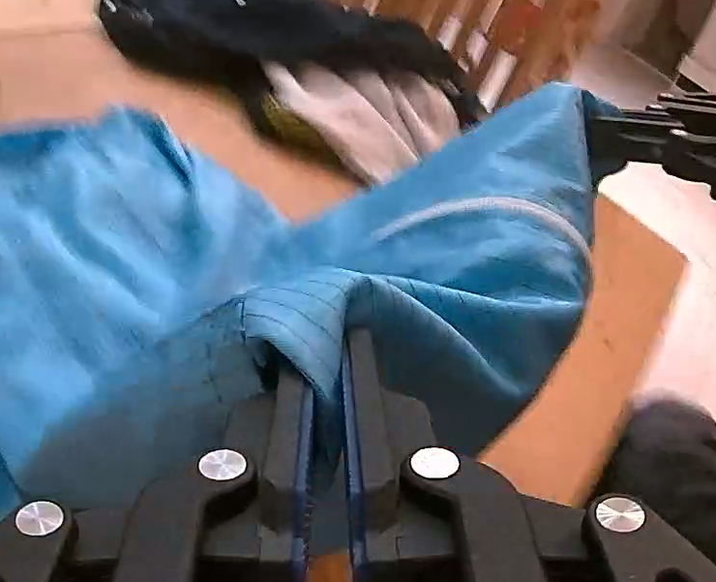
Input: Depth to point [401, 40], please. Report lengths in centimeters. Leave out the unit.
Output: 64.1
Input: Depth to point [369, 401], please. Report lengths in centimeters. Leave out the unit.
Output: 10.8
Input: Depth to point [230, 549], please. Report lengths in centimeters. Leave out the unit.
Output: 7.9
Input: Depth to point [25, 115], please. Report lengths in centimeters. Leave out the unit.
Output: 46.1
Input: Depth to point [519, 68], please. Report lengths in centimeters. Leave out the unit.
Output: 88.9
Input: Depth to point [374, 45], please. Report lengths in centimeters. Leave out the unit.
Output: 62.1
